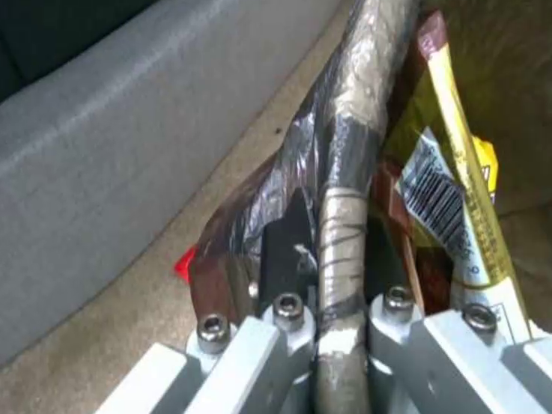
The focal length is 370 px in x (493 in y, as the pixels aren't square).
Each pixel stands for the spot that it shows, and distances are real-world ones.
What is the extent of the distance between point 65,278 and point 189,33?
0.18m

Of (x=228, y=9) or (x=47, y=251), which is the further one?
(x=228, y=9)

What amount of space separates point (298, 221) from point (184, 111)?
0.747 feet

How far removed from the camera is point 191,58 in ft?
1.01

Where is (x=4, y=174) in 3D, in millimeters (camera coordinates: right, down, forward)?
(-169, -15, 223)

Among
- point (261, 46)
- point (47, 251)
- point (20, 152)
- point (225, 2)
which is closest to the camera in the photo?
point (20, 152)

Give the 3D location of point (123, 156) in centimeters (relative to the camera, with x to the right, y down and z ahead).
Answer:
(-12.0, -3.0, 28.6)

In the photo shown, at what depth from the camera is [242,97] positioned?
388 millimetres

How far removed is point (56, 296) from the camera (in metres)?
0.30

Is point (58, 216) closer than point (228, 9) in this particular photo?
Yes

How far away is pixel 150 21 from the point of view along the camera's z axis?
0.30 m

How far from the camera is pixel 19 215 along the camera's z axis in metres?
0.24

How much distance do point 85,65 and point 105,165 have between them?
5.7cm

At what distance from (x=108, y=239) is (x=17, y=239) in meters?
0.07

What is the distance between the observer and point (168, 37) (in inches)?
11.32

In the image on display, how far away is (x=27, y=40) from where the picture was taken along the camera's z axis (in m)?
0.28

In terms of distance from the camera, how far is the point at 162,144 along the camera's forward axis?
315 mm

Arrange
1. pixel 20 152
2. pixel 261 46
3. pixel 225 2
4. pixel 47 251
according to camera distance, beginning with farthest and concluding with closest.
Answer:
pixel 261 46 → pixel 225 2 → pixel 47 251 → pixel 20 152

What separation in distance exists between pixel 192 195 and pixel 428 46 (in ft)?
0.98

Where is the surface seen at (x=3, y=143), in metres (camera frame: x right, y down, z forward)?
(-0.171, -0.030, 0.225)

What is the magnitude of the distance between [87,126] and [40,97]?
33mm

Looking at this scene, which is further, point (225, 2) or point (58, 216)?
point (225, 2)

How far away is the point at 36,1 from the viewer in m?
0.28
